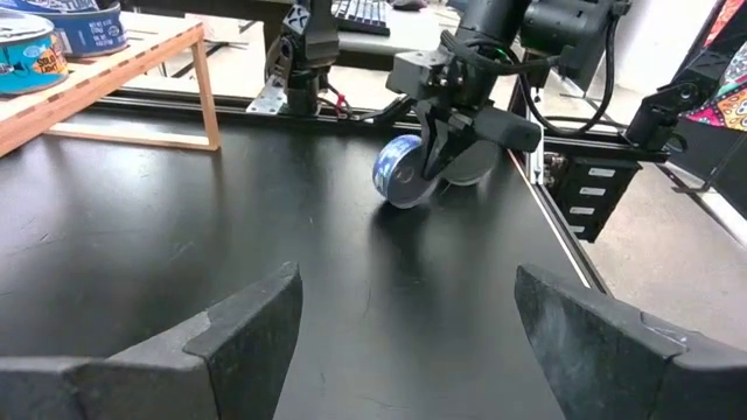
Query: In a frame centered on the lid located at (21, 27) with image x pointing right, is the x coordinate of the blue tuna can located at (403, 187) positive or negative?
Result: positive
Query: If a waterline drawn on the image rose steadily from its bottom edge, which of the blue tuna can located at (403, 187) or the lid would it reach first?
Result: the blue tuna can
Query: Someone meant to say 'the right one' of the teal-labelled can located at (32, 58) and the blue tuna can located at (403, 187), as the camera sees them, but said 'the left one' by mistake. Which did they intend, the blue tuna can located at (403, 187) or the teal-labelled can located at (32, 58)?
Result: the blue tuna can
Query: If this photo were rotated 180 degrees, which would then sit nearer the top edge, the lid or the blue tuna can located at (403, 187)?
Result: the blue tuna can
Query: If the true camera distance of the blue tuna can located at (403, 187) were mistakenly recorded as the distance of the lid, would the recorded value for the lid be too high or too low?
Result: too high
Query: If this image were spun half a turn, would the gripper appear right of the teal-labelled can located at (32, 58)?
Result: no
